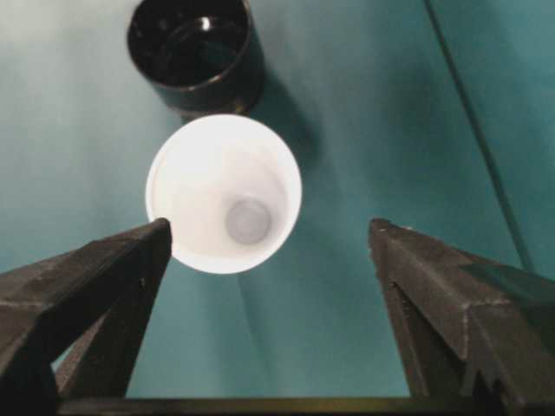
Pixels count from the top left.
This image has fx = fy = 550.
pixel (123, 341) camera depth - 4.1 inches
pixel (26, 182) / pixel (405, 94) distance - 10.2 inches
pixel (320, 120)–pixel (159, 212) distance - 4.8 inches
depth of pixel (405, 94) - 13.7 inches
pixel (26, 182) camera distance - 14.4 inches
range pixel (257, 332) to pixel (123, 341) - 8.9 inches
